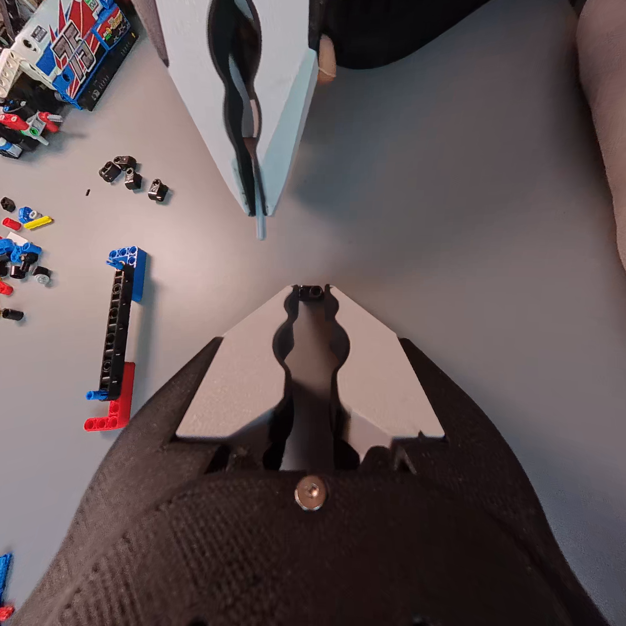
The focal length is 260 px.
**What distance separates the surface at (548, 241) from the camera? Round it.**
0.14 m

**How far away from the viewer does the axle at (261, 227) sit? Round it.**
0.13 m

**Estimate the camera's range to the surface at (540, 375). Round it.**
0.13 m

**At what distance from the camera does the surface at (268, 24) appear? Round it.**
0.10 m

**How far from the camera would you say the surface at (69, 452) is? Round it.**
0.16 m

